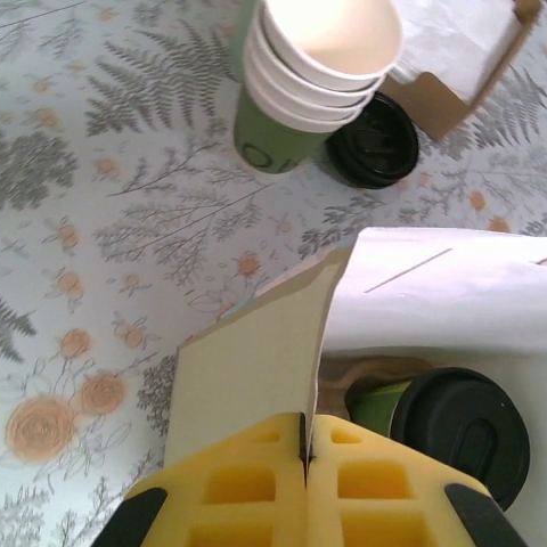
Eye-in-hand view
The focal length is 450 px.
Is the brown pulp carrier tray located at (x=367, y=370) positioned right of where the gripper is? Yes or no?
yes
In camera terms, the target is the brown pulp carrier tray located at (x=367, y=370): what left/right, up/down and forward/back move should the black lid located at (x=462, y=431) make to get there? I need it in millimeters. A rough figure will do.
left: 44 millimetres, up: 20 millimetres, forward: 67 millimetres
